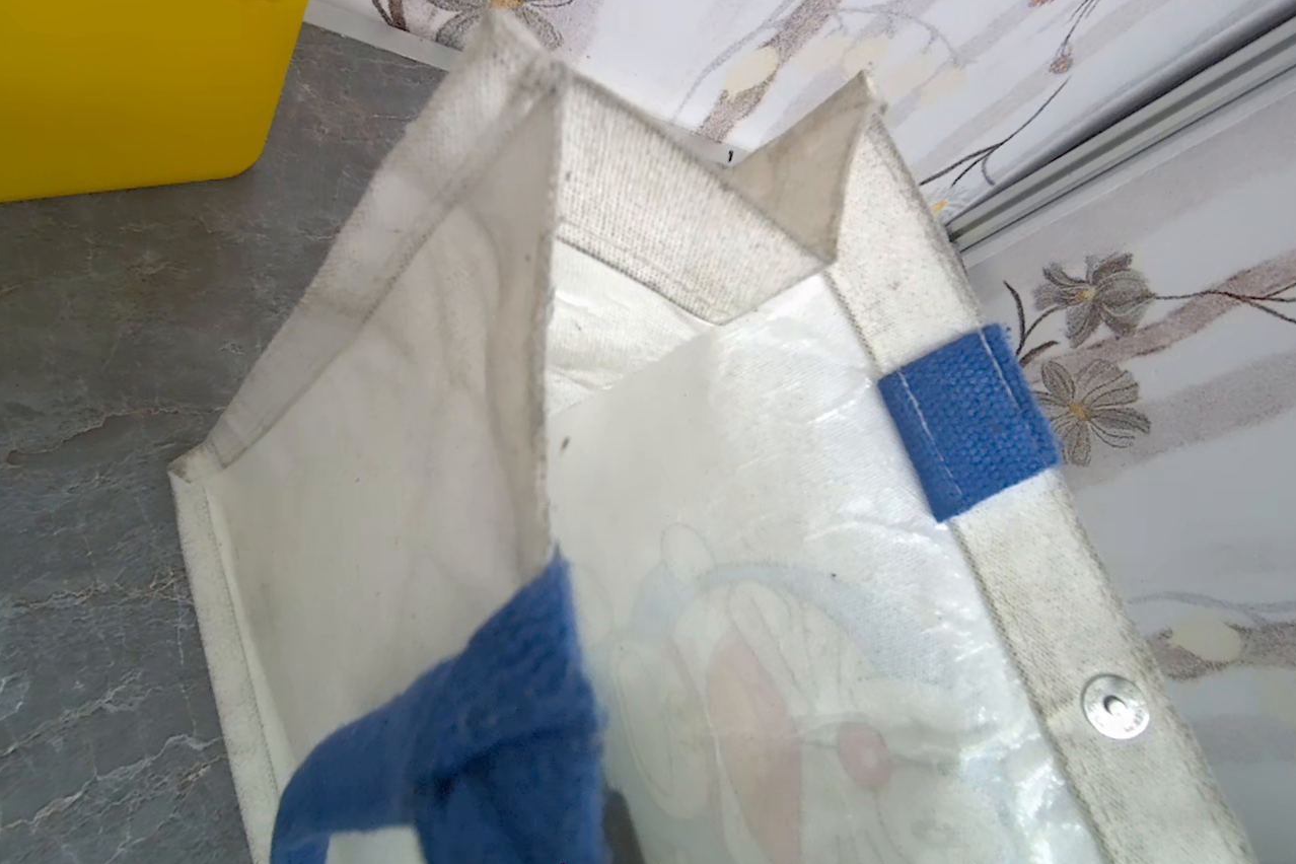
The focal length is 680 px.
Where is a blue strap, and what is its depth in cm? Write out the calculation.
Position in the image: (959, 401)
Endpoints: (934, 351), (1000, 490)
Span in pixels = √((1000 - 934)² + (490 - 351)²) = 154 px
Physical span ≈ 3.6 cm
Distance = focal length · physical span / span in pixels = 680 · 3.6 / 154 = 15.9 cm
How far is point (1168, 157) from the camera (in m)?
0.621
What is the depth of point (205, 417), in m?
0.260
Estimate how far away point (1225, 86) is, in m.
0.584
